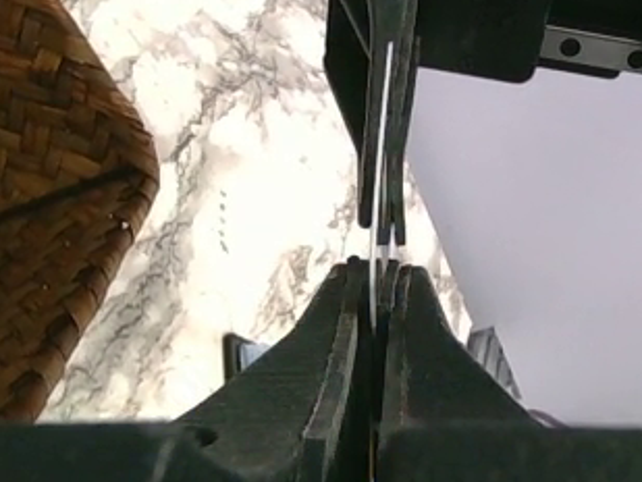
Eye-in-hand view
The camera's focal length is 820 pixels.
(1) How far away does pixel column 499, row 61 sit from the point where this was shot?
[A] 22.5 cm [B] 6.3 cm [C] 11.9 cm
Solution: [A]
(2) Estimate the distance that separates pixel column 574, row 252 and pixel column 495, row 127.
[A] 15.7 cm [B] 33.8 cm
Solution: [A]
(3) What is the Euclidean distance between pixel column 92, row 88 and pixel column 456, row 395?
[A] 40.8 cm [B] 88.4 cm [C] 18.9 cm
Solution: [C]
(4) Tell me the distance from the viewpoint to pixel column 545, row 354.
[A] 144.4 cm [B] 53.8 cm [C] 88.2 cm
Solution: [C]
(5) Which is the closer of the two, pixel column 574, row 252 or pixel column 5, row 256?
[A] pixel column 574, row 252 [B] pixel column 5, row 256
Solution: [B]
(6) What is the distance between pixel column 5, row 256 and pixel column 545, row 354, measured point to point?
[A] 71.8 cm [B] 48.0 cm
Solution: [A]
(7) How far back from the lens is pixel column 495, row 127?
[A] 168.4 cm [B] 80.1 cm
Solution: [B]
